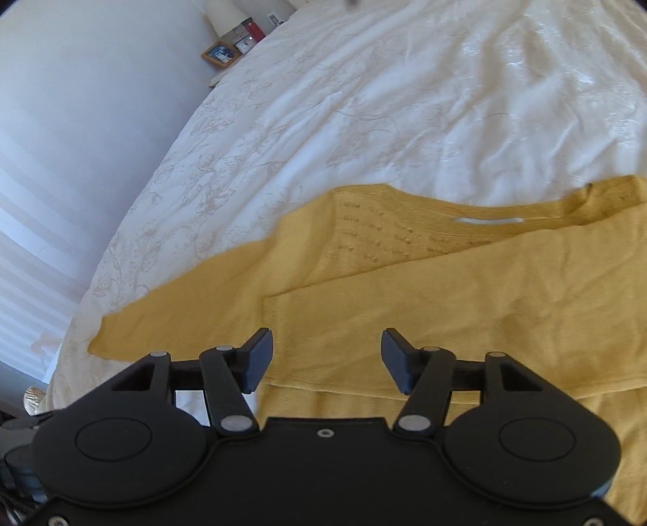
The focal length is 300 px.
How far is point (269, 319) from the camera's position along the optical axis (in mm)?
289

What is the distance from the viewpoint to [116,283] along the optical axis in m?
0.492

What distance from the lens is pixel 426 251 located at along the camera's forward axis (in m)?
0.237

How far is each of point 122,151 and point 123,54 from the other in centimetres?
53.6

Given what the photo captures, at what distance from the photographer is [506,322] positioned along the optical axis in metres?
0.179

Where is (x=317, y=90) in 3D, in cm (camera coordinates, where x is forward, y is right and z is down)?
(46.9, -1.9, -30.8)

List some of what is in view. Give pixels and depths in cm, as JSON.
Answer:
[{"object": "folded sleeve", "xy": [445, 308], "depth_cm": 20.8}]

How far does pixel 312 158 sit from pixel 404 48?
0.974 feet

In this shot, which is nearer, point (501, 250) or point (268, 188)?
point (501, 250)

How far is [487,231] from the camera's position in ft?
0.709

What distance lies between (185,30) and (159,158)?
2.734ft

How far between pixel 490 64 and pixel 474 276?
0.326 metres

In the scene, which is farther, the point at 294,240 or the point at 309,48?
the point at 309,48

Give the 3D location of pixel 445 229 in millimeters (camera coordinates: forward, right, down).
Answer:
(238, 98, -31)

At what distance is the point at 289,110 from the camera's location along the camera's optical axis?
0.475 metres

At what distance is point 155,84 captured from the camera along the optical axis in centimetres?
117.2

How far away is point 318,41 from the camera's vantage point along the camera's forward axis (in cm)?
60.8

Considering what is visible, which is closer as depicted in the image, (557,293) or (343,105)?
(557,293)
